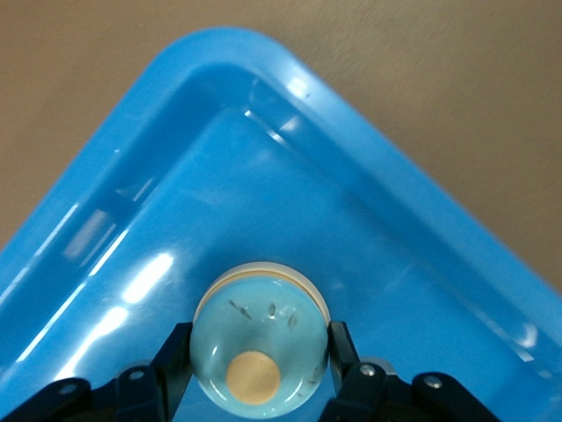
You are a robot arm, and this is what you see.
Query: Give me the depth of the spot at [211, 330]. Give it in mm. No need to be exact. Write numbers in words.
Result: one hundred twenty-nine millimetres
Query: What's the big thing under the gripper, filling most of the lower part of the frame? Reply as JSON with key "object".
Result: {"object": "blue tray"}
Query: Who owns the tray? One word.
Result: Unknown
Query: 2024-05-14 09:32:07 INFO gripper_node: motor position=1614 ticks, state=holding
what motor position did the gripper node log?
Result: 1614 ticks
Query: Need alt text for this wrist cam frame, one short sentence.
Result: A black two-finger gripper holds a round pale blue object over a blue tray.
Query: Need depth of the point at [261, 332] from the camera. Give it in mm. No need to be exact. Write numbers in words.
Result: one hundred twenty-five millimetres
